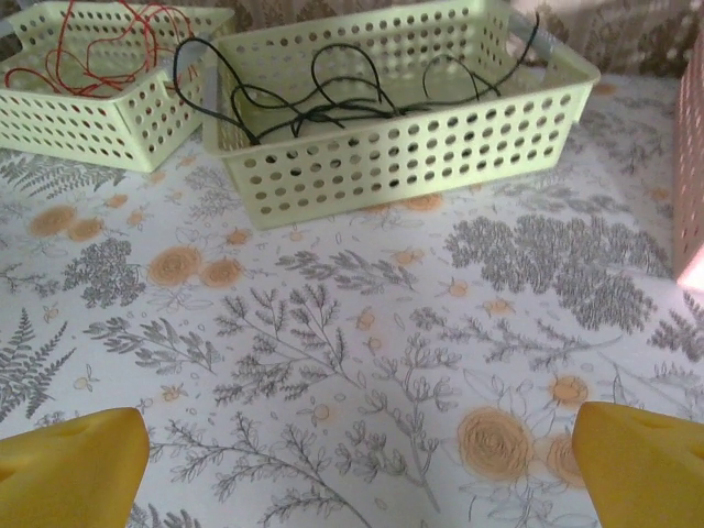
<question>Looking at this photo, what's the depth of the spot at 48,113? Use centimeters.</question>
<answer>39.3 cm</answer>
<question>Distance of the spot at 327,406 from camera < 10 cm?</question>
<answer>No</answer>
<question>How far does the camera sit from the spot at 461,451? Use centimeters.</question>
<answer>22.9 cm</answer>
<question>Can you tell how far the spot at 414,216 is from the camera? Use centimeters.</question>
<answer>35.2 cm</answer>
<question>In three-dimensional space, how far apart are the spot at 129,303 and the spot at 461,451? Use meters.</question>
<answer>0.251 m</answer>
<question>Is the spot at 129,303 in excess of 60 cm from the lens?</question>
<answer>No</answer>
